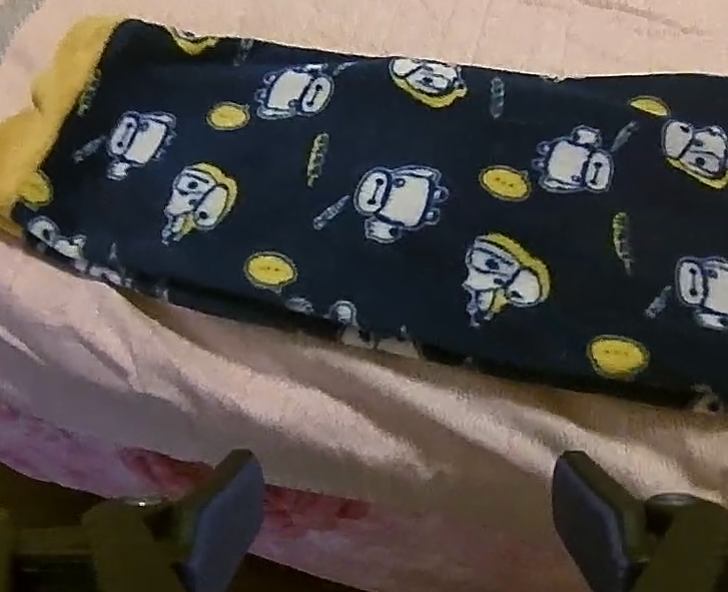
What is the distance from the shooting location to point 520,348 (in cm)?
35.5

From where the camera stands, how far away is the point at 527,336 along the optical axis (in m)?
0.356

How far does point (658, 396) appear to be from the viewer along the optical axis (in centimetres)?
33.4

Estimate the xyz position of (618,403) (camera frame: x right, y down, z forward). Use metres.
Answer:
(0.149, 0.064, 0.347)

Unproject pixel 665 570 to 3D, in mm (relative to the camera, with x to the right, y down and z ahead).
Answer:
(41, 38, 74)

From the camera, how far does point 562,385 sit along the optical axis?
13.75 inches

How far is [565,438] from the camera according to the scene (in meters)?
0.356

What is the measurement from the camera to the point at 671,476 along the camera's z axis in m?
0.335

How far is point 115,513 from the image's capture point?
9.5cm

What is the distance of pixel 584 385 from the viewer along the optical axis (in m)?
0.345

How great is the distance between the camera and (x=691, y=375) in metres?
0.326
